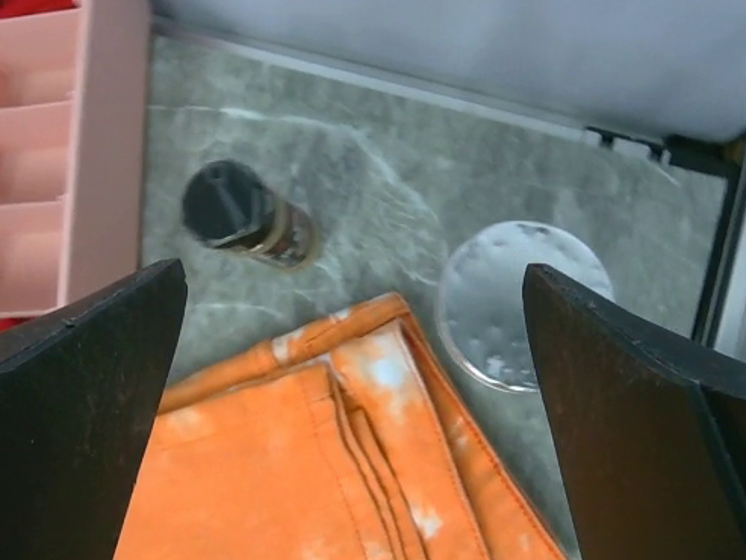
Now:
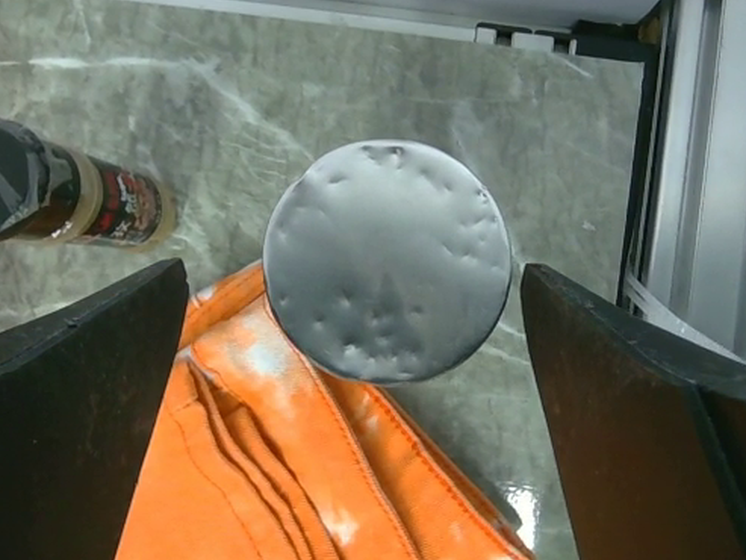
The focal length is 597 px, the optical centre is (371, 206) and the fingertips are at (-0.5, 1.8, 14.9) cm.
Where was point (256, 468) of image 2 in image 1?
[366, 460]
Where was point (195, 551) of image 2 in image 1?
[305, 519]
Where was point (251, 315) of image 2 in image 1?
[381, 336]
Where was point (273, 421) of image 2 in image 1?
[384, 424]
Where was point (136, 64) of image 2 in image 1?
[305, 123]
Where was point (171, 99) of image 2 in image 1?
[328, 154]
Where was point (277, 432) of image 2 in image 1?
[386, 434]
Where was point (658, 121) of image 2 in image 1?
[734, 231]
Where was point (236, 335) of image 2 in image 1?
[368, 349]
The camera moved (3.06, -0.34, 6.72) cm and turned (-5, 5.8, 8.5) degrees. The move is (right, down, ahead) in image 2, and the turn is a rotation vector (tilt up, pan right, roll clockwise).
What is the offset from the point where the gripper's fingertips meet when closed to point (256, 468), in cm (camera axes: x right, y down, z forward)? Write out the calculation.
Same point in image 1: (366, 460)
Lens distortion: small
With the camera's turn undone = (366, 460) rotated by (5, -5.8, -8.5) degrees = (339, 404)
Disparity in x = 339 - 256 = 83 px
Pixels from centre = 339 - 371 = -32 px
Depth = (focal length × move right - pixels from centre × move ahead) / disparity = (597 × 3.06 - (-32) × 6.72) / 83 = (1826.82 - (-215.04)) / 83 = 2041.86 / 83 = 24.6 cm
Right of the camera = (x - centre x) × depth / focal length = (256 - 371) × 24.6 / 597 = -4.7 cm
Down from the camera = (y - centre y) × depth / focal length = (468 - 206) × 24.6 / 597 = 10.8 cm
From the fingertips = (right, down, depth) - fingertips = (-4.7, 10.8, 24.6) - (-0.5, 1.8, 14.9) = (-4.2, 9.0, 9.7) cm
Between the fingers? no
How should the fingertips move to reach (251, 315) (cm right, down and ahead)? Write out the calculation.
Same point in image 1: (381, 336)
Lens distortion: small
With the camera's turn undone = (381, 336) rotated by (5, -5.8, -8.5) degrees = (336, 284)
Disparity in x = 336 - 251 = 85 px
Pixels from centre = 336 - 371 = -35 px
Depth = (focal length × move right - pixels from centre × move ahead) / disparity = (597 × 3.06 - (-35) × 6.72) / 85 = (1826.82 - (-235.2)) / 85 = 2062.02 / 85 = 24.3 cm
Right of the camera = (x - centre x) × depth / focal length = (251 - 371) × 24.3 / 597 = -4.9 cm
Down from the camera = (y - centre y) × depth / focal length = (315 - 206) × 24.3 / 597 = 4.4 cm
From the fingertips = (right, down, depth) - fingertips = (-4.9, 4.4, 24.3) - (-0.5, 1.8, 14.9) = (-4.4, 2.6, 9.4) cm
Between the fingers? no
